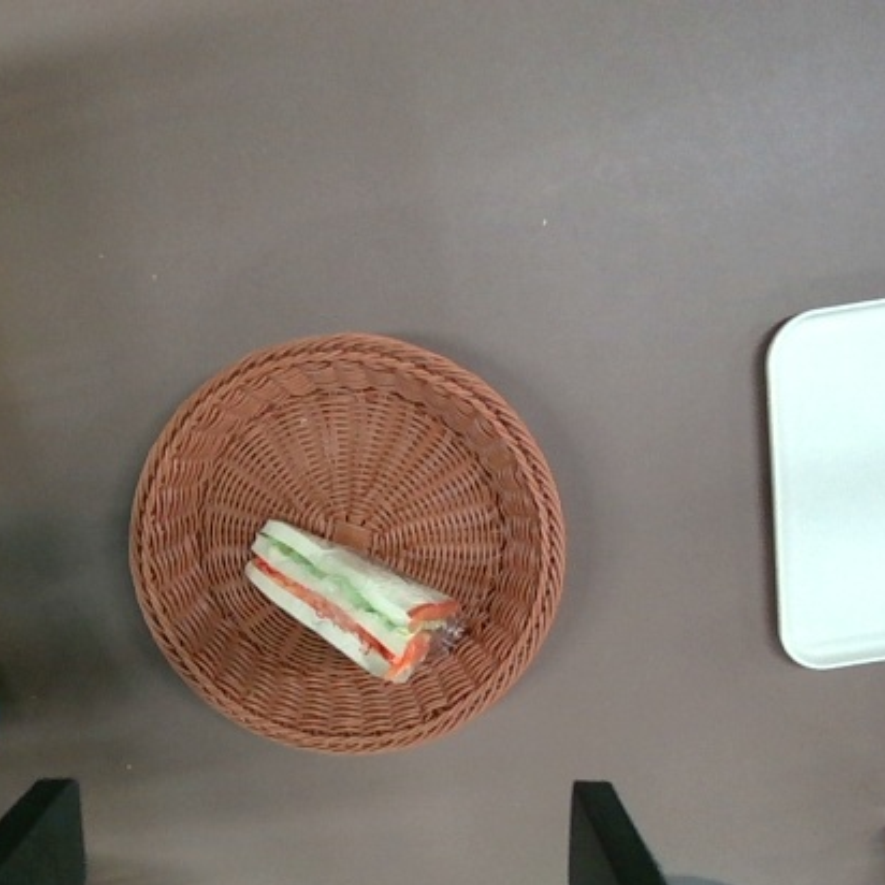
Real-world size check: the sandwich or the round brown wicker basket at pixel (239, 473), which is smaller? the sandwich
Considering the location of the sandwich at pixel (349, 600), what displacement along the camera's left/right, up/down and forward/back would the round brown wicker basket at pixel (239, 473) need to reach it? right 0.080 m; down 0.084 m; back 0.063 m
